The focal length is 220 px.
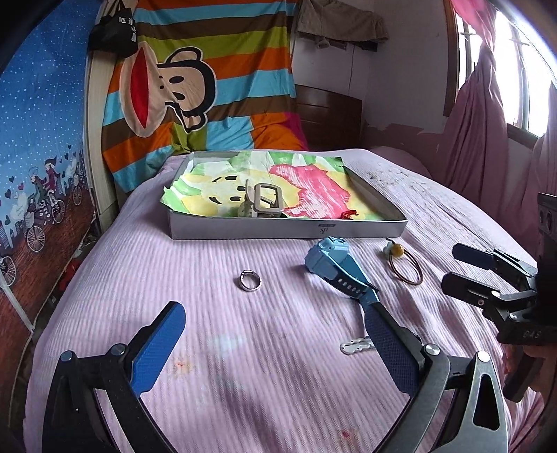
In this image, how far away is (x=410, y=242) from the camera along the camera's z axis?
304mm

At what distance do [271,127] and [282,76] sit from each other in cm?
44.8

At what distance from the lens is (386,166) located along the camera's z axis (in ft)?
1.743

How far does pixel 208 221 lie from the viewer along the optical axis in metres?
0.213

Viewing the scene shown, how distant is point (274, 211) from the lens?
0.808ft

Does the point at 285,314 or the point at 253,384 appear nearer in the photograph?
the point at 253,384

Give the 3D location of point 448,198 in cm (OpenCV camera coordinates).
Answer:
(43.3, -8.1, 42.1)

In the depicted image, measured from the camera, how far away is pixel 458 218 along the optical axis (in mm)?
344

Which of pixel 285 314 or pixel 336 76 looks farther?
pixel 336 76

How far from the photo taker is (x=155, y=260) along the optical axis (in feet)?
0.563

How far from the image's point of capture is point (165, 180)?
0.425m

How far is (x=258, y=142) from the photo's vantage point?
1.189 meters

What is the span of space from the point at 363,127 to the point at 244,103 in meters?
1.071

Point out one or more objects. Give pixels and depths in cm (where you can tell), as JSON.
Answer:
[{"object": "striped monkey-print blanket", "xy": [195, 83], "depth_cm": 111.2}, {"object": "shallow grey tray", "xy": [265, 232], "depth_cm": 24.0}, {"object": "blue watch", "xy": [338, 267], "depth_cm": 19.1}, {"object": "window", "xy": [515, 74]}, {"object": "silver ring", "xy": [251, 280]}, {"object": "yellow bead", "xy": [397, 250], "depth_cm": 24.2}]

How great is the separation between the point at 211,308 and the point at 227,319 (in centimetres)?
1.5

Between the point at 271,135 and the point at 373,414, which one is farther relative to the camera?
the point at 271,135

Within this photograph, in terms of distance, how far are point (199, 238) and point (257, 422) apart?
18.6 centimetres

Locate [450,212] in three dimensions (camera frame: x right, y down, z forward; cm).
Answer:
(38.1, -4.0, 36.6)
